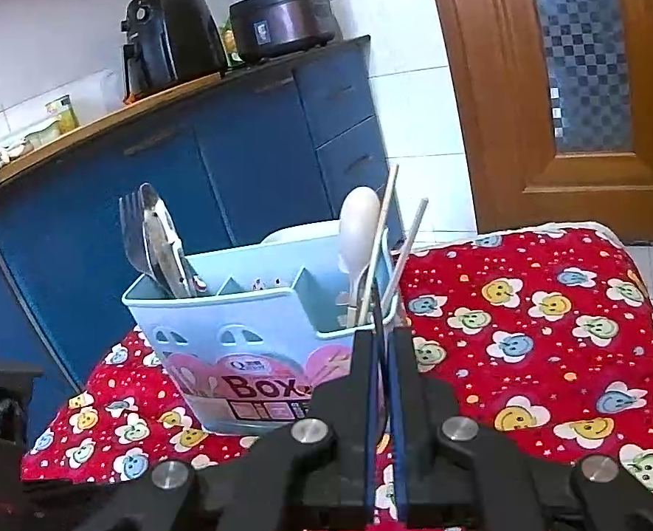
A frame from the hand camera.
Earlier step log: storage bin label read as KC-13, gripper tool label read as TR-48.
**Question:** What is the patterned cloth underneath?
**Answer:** The patterned cloth is under the plastic utensil holder.

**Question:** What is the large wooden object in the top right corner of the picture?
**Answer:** A door with a glass panel

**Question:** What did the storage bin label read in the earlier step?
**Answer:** KC-13

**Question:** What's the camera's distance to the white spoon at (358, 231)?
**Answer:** 28.7 cm

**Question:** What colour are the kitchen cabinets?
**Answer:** The kitchen cabinets are dark blue.

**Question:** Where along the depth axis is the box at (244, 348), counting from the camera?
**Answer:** 28.4 cm

